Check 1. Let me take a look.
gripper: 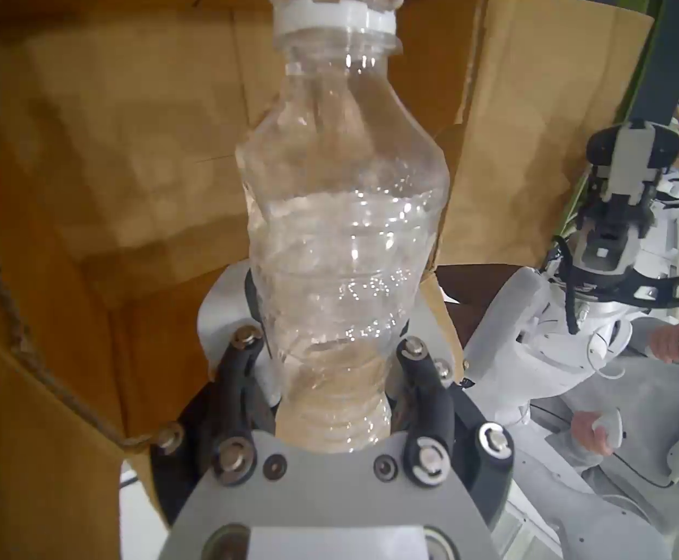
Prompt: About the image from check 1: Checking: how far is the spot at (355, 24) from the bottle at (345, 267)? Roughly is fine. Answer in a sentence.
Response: The estimated distance from the bottle at (345, 267) to the spot at (355, 24) is 55 mm.

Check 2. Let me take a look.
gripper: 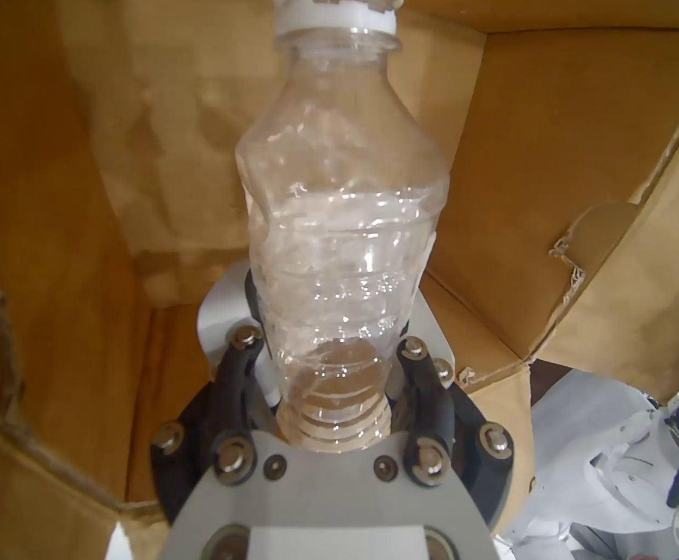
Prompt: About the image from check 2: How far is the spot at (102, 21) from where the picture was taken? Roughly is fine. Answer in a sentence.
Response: The depth at the spot at (102, 21) is 115 mm.

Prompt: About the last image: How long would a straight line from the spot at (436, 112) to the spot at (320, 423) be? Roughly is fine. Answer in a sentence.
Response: The distance from the spot at (436, 112) to the spot at (320, 423) is 251 mm.

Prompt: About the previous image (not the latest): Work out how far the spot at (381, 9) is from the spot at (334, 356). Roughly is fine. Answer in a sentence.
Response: A straight line from the spot at (381, 9) to the spot at (334, 356) would be 90 mm long.

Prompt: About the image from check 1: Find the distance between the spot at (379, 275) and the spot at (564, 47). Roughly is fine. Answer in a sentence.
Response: A string stretched from the spot at (379, 275) to the spot at (564, 47) would measure 252 mm.

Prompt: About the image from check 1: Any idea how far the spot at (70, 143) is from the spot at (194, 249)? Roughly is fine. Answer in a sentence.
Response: The real-world distance between the spot at (70, 143) and the spot at (194, 249) is approximately 123 mm.

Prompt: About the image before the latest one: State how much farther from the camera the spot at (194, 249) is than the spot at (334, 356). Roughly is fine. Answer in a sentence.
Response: The camera's distance to the spot at (194, 249) is greater than its distance to the spot at (334, 356) by 180 mm.

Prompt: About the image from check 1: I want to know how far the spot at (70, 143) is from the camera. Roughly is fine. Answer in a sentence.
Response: The spot at (70, 143) is at a depth of 169 mm.

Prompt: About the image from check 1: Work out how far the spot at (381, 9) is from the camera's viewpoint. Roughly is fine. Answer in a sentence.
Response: The range from the camera to the spot at (381, 9) is 57 mm.

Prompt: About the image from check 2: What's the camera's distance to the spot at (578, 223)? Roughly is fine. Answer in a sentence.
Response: The depth of the spot at (578, 223) is 172 mm.

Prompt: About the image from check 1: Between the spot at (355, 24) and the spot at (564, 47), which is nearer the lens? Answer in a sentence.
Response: Depth-wise, of the spot at (564, 47) and the spot at (355, 24), the nearer is the spot at (355, 24).

